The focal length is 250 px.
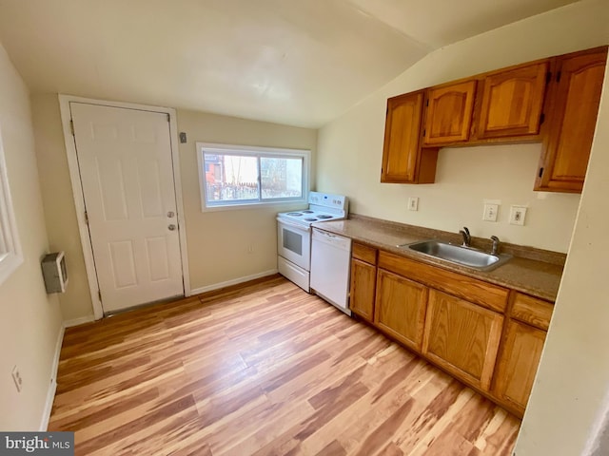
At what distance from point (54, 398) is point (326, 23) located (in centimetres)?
306

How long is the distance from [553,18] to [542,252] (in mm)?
1504

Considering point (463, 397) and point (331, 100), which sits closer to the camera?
point (463, 397)

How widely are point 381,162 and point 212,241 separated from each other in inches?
84.5

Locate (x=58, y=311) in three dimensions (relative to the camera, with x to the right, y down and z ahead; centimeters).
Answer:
(-220, 74, 225)

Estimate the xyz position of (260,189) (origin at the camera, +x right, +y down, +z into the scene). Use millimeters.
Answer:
(-584, -509, 3326)

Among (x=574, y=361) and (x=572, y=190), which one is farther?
(x=572, y=190)

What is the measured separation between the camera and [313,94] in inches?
101

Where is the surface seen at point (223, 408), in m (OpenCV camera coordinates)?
(-0.52, 1.15, 1.60)

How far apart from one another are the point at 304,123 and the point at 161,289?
8.72 feet

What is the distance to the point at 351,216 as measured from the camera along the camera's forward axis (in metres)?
3.17

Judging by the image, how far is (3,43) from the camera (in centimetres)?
151

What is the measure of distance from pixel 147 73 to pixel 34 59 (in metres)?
0.64

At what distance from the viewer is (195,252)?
9.68 ft

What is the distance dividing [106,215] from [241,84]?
1772mm

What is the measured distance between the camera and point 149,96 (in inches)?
89.9

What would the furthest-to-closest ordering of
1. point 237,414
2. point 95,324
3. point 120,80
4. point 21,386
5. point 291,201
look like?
point 291,201 > point 95,324 > point 120,80 > point 237,414 > point 21,386

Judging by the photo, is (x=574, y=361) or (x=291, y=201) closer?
(x=574, y=361)

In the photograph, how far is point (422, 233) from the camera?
2.43m

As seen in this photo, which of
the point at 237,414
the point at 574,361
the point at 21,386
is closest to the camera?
the point at 574,361

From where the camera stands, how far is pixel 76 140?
7.17 feet

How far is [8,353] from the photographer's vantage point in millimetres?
1128

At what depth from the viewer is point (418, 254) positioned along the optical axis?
1.88 meters
